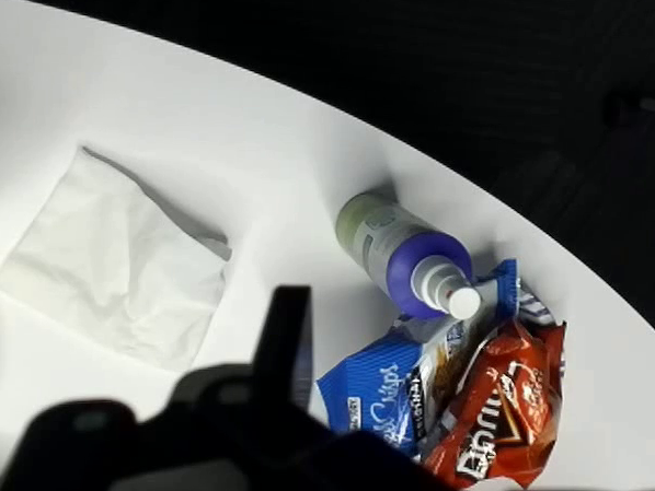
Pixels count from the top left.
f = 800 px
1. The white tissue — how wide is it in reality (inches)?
5.1 inches
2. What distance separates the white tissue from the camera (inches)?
20.8 inches
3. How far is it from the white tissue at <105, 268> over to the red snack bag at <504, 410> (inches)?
11.2 inches
